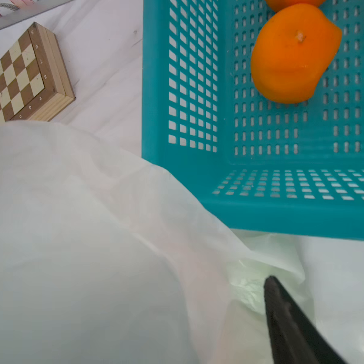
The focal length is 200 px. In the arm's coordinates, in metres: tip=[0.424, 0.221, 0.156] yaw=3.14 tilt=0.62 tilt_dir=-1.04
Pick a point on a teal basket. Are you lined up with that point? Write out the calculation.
Teal basket: at (187, 94)
Where the gripper would land if it went straight down: (250, 227)
Offset right in the image ≈ -0.042 m
Offset up in the image ≈ 0.120 m
Image right, in the arm's axes = (cos(yaw), sin(yaw)) = (cos(3.14), sin(3.14)) = (-1.000, 0.002)
Image up, in the arm's axes = (-sin(yaw), cos(yaw)) = (-0.002, -1.000)
Move = offset right × image right + offset up × image up = -0.042 × (-1.000, 0.002) + 0.120 × (-0.002, -1.000) = (0.042, -0.120) m
New position = tip + move = (0.424, 0.221) + (0.042, -0.120) = (0.466, 0.101) m
Distance to move = √(0.042² + (-0.120)²) = 0.127 m
Lined up (within 0.02 m)? 0.127 ≥ 0.02, so no
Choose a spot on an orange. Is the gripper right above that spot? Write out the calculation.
Orange: at (294, 53)
Where the gripper would land if it went straight down: (250, 227)
Offset right in the image ≈ 0.047 m
Offset up in the image ≈ 0.144 m
Image right, in the arm's axes = (cos(yaw), sin(yaw)) = (cos(3.14), sin(3.14)) = (-1.000, 0.002)
Image up, in the arm's axes = (-sin(yaw), cos(yaw)) = (-0.002, -1.000)
Move = offset right × image right + offset up × image up = 0.047 × (-1.000, 0.002) + 0.144 × (-0.002, -1.000) = (-0.047, -0.144) m
New position = tip + move = (0.424, 0.221) + (-0.047, -0.144) = (0.377, 0.077) m
Distance to move = √((-0.047)² + (-0.144)²) = 0.151 m
Lined up (within 0.02 m)? 0.151 ≥ 0.02, so no
